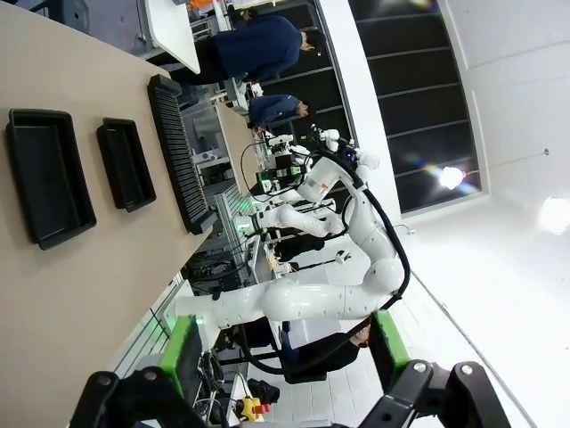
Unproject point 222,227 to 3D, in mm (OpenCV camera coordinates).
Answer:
(-385, 56, 1952)

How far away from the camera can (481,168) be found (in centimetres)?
478.0

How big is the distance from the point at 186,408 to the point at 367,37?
548.3cm

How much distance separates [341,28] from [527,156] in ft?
11.189

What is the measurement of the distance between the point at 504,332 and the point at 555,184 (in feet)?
7.257

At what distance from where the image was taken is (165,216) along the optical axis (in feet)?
2.585

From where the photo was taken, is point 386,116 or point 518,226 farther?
point 386,116

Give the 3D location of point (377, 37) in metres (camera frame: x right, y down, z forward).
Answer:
(1.488, -2.928, 4.481)

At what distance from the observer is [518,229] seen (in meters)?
3.650

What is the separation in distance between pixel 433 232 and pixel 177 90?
451.1 centimetres

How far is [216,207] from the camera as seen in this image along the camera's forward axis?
76.28 inches

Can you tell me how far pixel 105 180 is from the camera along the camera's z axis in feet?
1.791

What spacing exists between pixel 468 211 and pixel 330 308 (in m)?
4.673

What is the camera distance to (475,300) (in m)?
2.944

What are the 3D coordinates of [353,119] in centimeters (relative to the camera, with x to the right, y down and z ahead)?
(107.3, -155.1, 483.2)

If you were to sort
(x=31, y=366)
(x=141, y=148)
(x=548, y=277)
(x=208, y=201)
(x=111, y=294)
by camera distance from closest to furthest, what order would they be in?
(x=31, y=366), (x=111, y=294), (x=141, y=148), (x=208, y=201), (x=548, y=277)

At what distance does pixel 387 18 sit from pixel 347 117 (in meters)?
1.873

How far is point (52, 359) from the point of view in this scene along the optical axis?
306 mm

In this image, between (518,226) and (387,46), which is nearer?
(518,226)

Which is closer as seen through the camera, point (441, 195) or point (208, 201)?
point (208, 201)

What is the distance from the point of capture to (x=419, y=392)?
0.079 metres

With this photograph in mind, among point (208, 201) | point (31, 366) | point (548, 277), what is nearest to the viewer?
point (31, 366)

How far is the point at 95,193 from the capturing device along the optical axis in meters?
0.508
